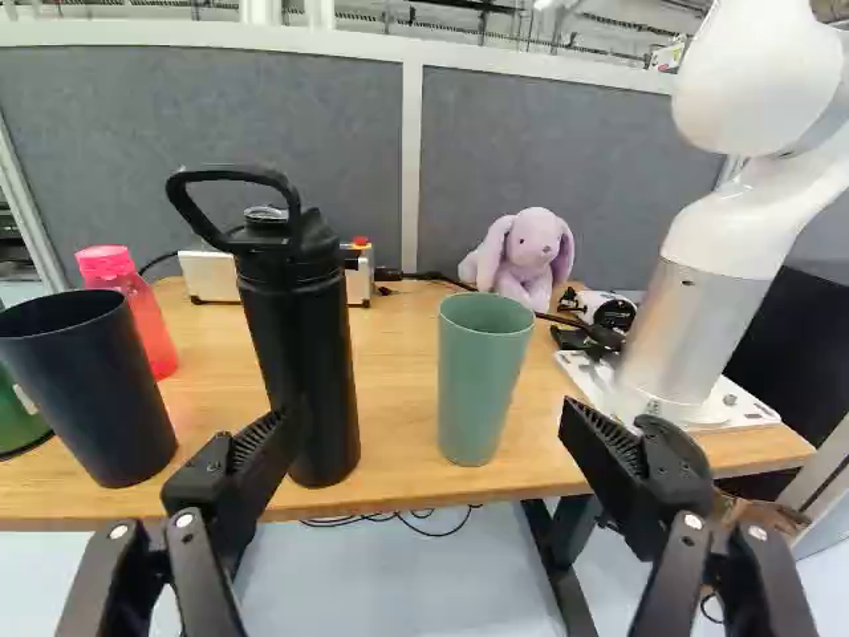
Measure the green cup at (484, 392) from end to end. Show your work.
Physical size ≈ 17.7 cm
Edges: (483, 464), (487, 294)
Size in the image = √((487 - 483)² + (464 - 294)²) = 170 px
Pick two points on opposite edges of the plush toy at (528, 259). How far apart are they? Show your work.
Physical size ≈ 20.1 cm
Edges: (486, 233), (563, 281)
Size in the image = √((563 - 486)² + (281 - 233)²) = 91 px
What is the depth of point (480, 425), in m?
0.302
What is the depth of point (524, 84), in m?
0.685
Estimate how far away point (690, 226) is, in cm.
36.1
